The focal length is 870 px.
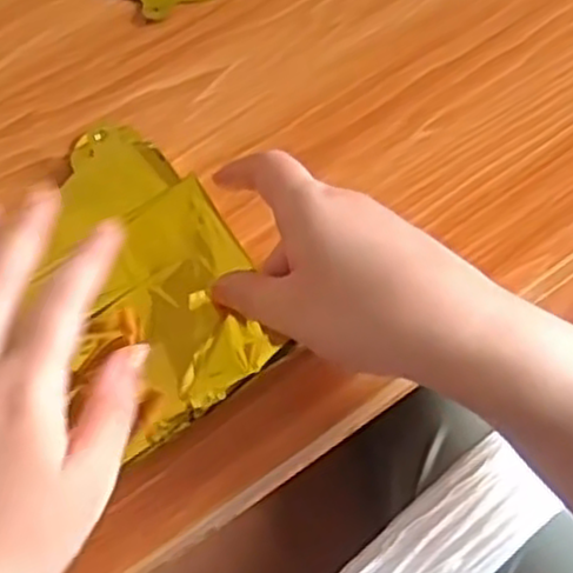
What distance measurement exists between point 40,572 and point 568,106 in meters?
0.348

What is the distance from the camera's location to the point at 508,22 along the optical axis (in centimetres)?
48.9

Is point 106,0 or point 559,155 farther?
point 106,0

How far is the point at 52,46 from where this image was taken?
48.5cm

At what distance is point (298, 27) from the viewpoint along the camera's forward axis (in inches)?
19.31

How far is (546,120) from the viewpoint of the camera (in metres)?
0.460

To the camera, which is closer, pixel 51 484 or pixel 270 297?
pixel 51 484

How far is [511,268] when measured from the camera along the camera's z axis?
42.3cm

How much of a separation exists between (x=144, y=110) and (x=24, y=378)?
0.200m

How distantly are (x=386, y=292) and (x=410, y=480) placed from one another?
0.324 metres

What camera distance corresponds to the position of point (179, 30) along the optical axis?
48.9 cm

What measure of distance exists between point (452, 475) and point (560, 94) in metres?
0.263

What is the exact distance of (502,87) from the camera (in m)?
0.469

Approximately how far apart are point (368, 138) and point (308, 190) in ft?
0.366

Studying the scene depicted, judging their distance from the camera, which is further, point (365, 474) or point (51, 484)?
point (365, 474)

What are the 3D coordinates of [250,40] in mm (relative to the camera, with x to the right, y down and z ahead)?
(-21, -139, 486)

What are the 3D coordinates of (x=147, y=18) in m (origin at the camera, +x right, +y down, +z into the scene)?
(-0.079, -0.153, 0.492)

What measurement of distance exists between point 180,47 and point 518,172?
199mm

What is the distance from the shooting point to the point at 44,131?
0.463 m

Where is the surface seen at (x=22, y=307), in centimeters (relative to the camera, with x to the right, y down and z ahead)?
(-10.1, 0.8, 33.3)

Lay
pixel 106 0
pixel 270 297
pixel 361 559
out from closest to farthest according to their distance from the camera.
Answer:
pixel 270 297
pixel 106 0
pixel 361 559

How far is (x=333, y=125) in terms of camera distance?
0.461 metres

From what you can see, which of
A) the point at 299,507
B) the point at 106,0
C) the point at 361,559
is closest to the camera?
the point at 106,0
